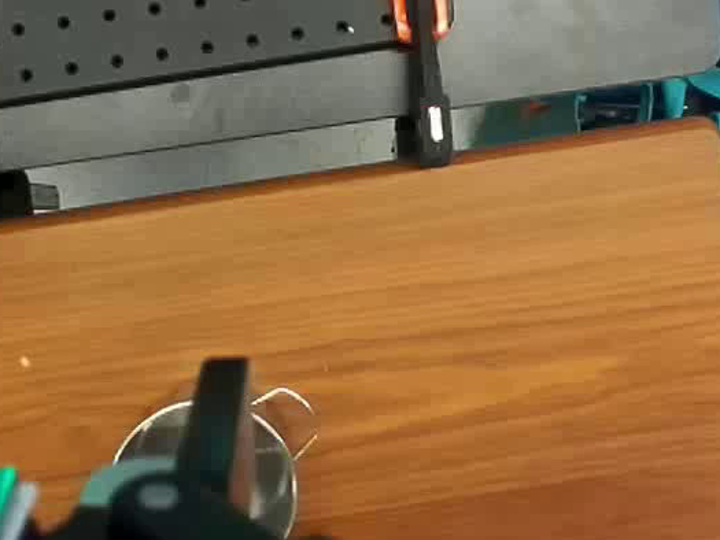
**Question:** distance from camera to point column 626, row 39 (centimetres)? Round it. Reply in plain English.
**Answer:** The depth of point column 626, row 39 is 57 cm.

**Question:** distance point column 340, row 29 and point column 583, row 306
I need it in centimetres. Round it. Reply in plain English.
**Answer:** Point column 340, row 29 and point column 583, row 306 sit about 21 cm from each other.

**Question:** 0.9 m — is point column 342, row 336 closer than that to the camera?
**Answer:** yes

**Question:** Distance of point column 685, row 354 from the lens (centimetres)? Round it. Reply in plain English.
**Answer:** The depth of point column 685, row 354 is 57 cm.

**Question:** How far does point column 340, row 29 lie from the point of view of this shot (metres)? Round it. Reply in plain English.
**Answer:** Point column 340, row 29 sits 0.56 m from the camera.

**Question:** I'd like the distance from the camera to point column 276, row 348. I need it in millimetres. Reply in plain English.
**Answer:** The depth of point column 276, row 348 is 561 mm.

